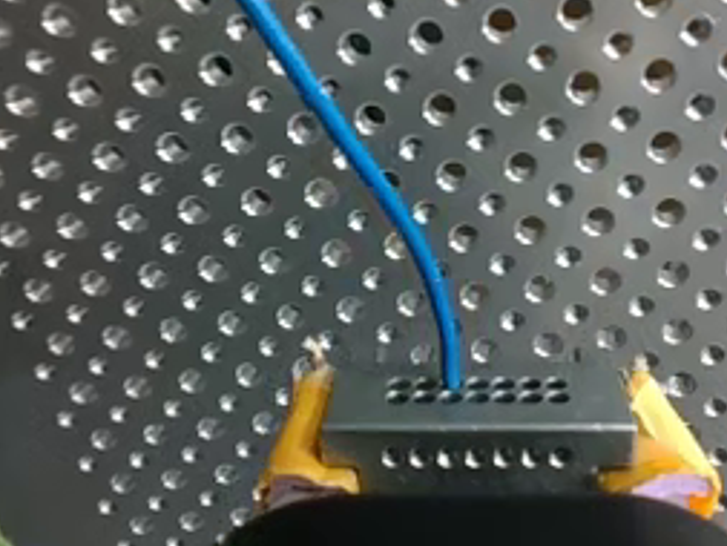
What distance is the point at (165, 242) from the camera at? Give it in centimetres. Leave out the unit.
28.0

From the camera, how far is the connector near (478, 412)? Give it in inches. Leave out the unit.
4.8

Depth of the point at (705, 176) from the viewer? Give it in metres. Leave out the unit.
0.239

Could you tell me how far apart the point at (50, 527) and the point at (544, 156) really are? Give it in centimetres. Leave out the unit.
23.8

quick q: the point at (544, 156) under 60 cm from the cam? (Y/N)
Y.

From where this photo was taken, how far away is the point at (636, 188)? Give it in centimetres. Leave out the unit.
24.4

